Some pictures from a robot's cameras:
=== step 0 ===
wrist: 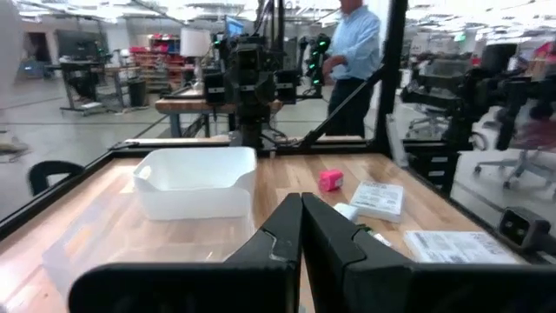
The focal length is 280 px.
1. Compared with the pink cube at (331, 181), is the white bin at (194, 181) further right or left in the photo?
Left
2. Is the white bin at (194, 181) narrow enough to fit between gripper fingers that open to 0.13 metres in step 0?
No
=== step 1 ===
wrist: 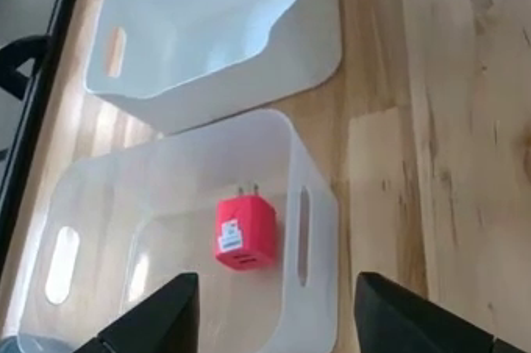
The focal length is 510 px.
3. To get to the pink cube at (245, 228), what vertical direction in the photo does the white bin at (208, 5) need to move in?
Down
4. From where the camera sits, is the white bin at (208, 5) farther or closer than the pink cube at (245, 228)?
Farther
